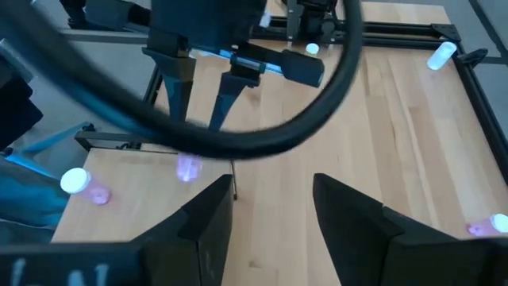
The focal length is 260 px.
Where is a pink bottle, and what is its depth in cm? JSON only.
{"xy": [78, 183], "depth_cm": 26.6}
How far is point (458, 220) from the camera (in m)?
0.45
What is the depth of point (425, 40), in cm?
65.6
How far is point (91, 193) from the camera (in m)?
0.29
